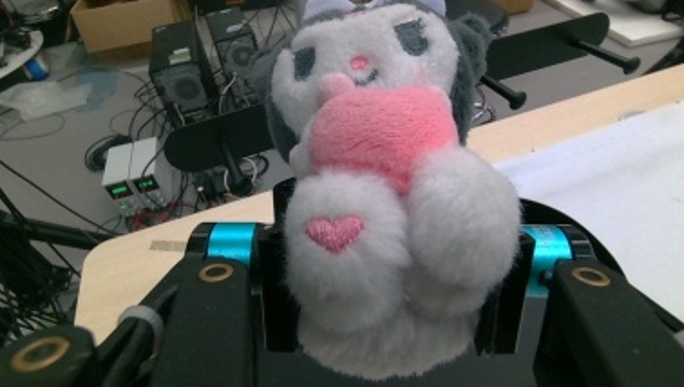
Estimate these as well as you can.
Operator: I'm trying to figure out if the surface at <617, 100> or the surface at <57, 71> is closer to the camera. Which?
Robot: The surface at <617, 100>
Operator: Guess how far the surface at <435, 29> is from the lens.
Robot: About 3.3 in
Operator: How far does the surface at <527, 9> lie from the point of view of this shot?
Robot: About 88.8 in
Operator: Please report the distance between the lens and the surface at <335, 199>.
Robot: About 2.6 in
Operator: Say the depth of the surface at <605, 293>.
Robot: About 2.6 in
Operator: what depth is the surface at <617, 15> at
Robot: About 79.9 in
